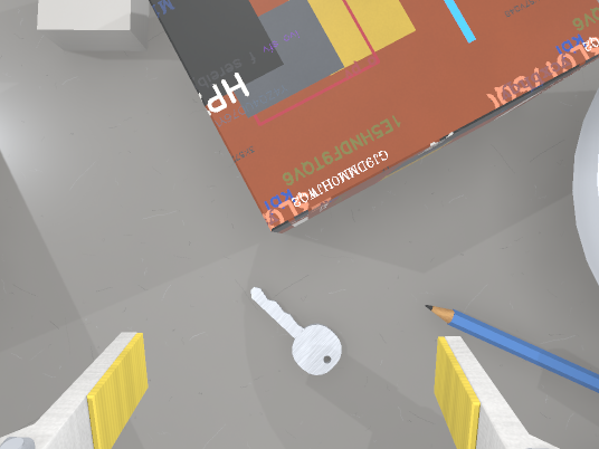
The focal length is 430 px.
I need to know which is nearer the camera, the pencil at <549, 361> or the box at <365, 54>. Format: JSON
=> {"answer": "box"}
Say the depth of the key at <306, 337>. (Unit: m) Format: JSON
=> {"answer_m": 0.226}
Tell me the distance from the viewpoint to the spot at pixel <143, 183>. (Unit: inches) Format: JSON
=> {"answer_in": 9.2}
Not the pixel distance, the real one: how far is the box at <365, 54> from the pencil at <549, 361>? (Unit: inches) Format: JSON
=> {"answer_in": 6.9}
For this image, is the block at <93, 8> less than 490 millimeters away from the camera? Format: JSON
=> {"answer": true}
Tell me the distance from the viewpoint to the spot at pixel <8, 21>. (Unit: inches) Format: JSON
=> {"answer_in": 9.3}
